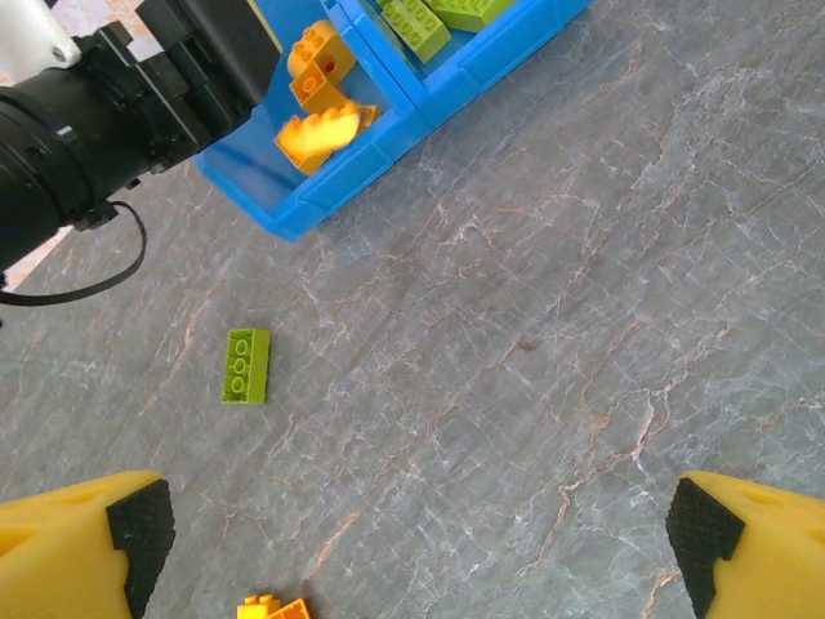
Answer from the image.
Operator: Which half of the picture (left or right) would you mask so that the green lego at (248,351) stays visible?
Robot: Right.
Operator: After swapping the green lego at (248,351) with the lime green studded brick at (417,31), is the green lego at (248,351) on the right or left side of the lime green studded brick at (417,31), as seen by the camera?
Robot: Right.
